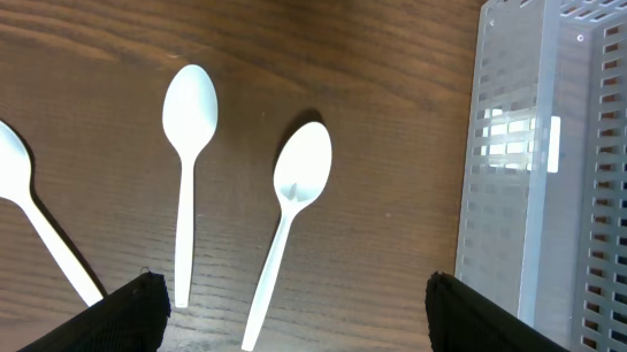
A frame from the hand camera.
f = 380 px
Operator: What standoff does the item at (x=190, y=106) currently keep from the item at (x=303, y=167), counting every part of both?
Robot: 4.3 cm.
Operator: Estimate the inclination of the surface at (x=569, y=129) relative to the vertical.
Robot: 89 degrees.
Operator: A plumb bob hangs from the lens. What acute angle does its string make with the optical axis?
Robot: 11 degrees.
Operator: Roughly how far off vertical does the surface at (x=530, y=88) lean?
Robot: 14 degrees.
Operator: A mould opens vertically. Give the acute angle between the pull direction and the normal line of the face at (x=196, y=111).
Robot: 5 degrees.
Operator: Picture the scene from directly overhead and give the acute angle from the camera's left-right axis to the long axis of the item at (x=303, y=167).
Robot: 67 degrees.
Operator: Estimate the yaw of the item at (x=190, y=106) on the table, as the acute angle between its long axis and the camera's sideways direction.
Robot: 89 degrees.
